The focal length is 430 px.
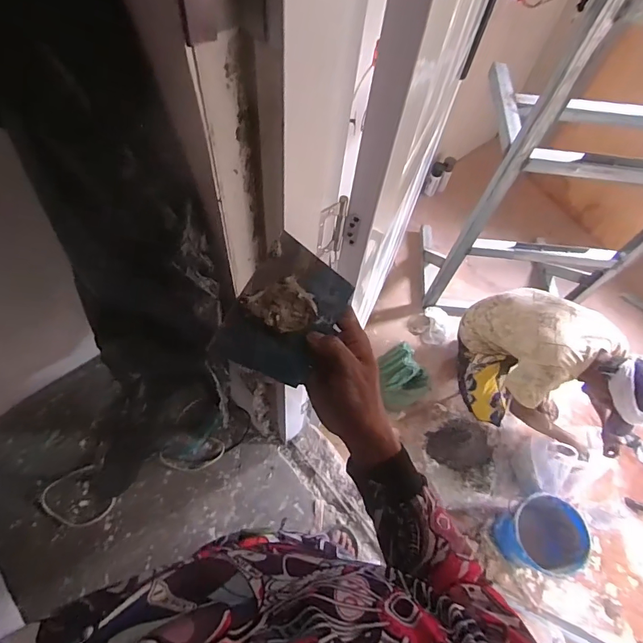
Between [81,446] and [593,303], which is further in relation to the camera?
[593,303]

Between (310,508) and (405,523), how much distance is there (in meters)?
1.072

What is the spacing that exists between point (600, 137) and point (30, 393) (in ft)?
7.835

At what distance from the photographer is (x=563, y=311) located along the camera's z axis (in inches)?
60.03

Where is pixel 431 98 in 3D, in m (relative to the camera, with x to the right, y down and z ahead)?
(0.284, -0.576, 1.102)

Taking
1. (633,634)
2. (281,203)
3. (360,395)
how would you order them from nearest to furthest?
(360,395), (281,203), (633,634)

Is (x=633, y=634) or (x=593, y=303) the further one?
(x=593, y=303)

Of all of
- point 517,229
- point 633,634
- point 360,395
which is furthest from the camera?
point 517,229

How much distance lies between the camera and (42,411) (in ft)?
4.644

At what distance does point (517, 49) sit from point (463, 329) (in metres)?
1.473

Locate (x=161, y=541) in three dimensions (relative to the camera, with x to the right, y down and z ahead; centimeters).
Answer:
(-50.1, 68.8, 133.2)

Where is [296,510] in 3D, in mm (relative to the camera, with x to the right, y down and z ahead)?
(-81, 621, 1403)

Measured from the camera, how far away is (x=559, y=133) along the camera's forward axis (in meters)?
1.973

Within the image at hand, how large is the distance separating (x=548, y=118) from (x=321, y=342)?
1.128 meters

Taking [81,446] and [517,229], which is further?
[517,229]

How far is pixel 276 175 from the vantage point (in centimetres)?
42.8

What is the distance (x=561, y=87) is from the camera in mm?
1093

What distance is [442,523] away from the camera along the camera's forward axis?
0.439m

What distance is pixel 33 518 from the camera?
4.306ft

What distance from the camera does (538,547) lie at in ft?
4.942

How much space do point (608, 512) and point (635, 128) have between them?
147.1cm

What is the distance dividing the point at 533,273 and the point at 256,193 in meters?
2.088

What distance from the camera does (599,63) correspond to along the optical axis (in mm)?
1991
